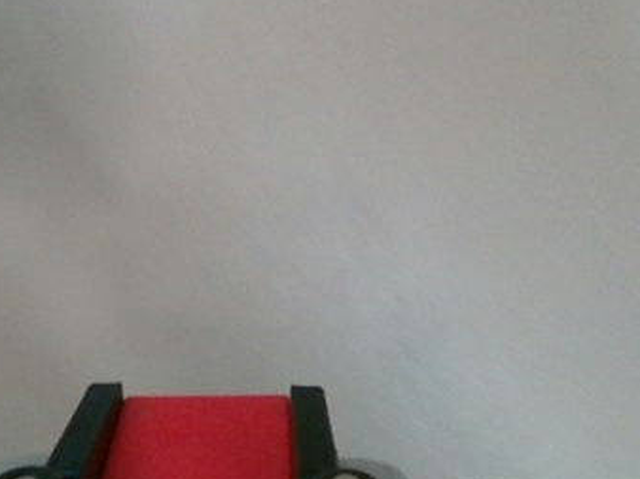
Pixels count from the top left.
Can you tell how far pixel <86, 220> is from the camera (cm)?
28.2 centimetres.
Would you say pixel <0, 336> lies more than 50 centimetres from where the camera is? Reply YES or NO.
NO.
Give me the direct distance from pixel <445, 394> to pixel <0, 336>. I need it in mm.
191 millimetres.
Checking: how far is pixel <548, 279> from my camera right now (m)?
0.330 metres.
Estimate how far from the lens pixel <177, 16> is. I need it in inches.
10.5 inches.
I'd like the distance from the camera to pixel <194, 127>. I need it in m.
0.280 metres.
